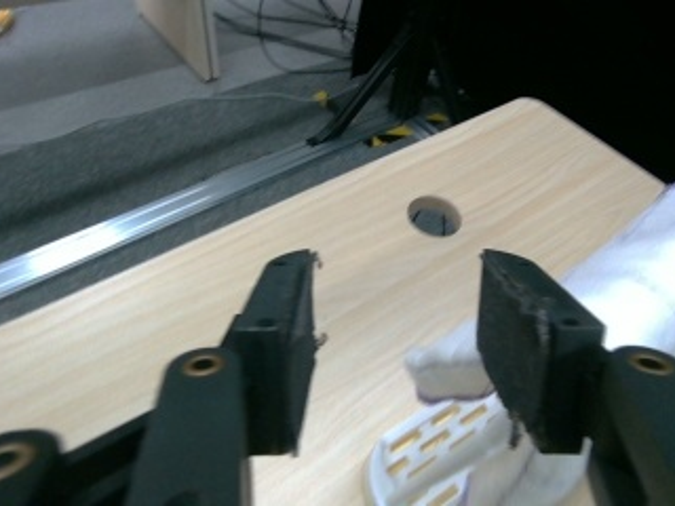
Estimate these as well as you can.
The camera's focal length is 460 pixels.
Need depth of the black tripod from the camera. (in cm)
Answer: I'd say 133.7 centimetres.
